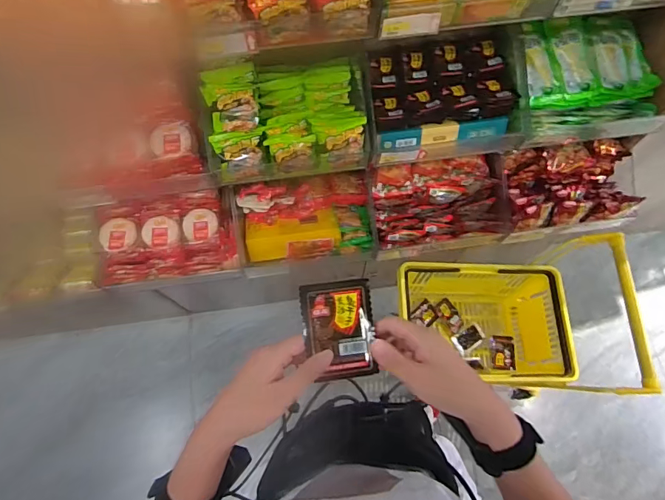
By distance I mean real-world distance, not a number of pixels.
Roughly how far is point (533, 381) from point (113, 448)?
131.7 cm

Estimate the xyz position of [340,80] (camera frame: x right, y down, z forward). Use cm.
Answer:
(1.8, -34.9, 91.4)

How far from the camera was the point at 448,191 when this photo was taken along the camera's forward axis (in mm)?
1000

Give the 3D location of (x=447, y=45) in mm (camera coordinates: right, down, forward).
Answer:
(238, -423, 919)

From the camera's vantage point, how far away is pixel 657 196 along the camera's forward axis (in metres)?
1.327

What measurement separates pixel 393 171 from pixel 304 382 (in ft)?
2.166

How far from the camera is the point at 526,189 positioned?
40.28 inches

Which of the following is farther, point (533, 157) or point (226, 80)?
point (533, 157)

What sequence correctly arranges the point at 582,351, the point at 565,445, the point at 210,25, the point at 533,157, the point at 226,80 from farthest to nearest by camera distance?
the point at 582,351
the point at 565,445
the point at 533,157
the point at 226,80
the point at 210,25

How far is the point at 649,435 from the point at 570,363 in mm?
646

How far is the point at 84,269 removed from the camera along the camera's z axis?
0.982 metres

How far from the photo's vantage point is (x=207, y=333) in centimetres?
159.7

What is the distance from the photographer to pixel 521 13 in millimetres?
727

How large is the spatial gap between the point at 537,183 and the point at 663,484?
109.2 centimetres

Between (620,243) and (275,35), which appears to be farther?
(620,243)

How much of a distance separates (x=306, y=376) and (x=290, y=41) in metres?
0.565

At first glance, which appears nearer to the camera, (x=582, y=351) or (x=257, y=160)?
(x=257, y=160)

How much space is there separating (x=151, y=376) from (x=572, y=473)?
4.549ft

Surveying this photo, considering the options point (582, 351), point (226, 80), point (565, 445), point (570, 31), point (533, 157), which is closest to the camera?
point (226, 80)

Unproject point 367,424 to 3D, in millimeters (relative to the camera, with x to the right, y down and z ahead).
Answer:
(42, 210, 532)

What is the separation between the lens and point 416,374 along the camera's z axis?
41.0 cm

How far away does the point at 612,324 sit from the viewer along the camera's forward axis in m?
1.537

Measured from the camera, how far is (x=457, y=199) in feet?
3.308
